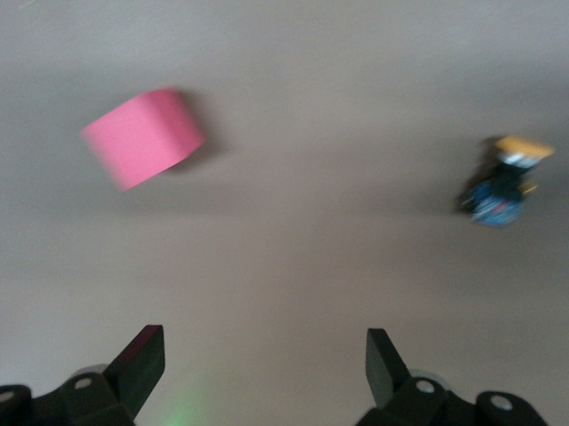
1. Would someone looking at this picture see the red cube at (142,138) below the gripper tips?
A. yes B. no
B
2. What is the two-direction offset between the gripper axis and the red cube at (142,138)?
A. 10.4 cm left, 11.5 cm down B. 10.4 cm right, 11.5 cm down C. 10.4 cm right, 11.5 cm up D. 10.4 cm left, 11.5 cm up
D
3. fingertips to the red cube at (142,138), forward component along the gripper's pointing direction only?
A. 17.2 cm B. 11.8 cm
B
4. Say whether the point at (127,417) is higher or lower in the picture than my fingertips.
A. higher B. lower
B
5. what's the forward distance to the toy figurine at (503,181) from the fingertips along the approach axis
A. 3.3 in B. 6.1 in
B
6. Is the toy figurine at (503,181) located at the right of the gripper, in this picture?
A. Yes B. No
A
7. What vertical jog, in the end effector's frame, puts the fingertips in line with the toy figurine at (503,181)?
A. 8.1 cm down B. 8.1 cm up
B
